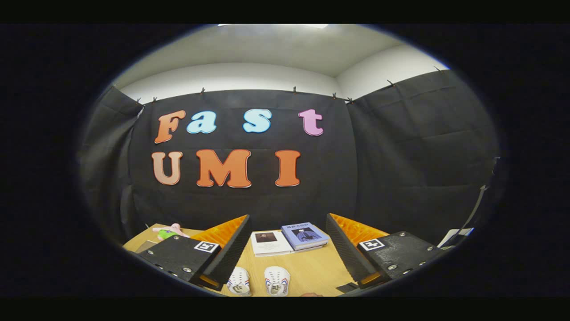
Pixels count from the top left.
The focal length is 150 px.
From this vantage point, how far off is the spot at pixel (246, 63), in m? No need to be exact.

About 1.48 m.

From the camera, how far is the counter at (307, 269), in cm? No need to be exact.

The camera is 47 cm from the counter at (307, 269).

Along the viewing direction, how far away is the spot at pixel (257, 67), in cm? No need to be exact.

Maybe 152 cm.

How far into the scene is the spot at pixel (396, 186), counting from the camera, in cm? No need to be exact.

Maybe 78 cm.

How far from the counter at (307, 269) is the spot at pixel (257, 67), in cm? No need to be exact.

I get 237 cm.

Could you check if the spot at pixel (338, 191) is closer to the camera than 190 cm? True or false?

true

